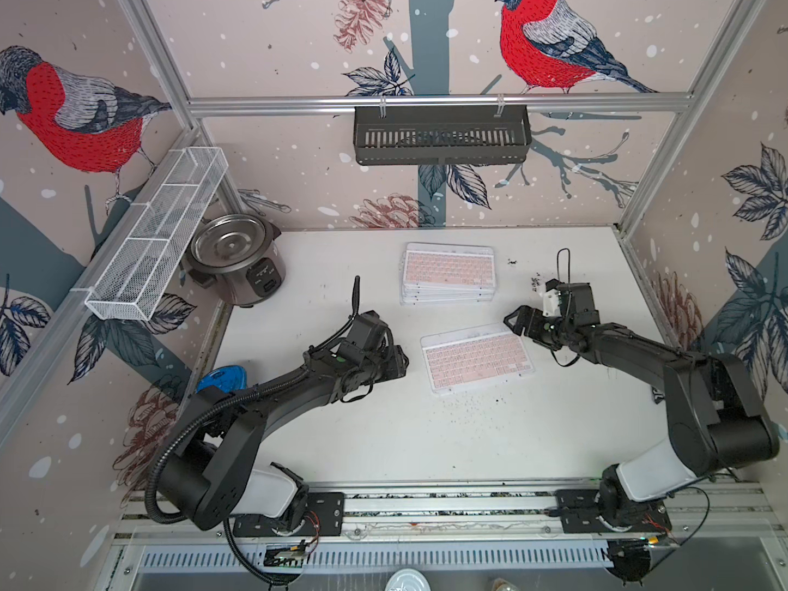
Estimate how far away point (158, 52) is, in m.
0.835
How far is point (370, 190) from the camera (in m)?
1.184
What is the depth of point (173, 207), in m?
0.852
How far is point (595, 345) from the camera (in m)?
0.672
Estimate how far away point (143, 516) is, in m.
0.758
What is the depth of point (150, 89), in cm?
88.9
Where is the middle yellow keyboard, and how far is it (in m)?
(450, 297), 1.058 m
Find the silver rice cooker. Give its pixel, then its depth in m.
(236, 255), 1.006 m
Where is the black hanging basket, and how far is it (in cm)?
(383, 136), 95.7 cm
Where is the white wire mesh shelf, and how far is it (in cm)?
(149, 246), 77.3 cm
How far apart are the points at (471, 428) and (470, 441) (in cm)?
2.9
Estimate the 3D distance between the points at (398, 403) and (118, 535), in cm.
56.9
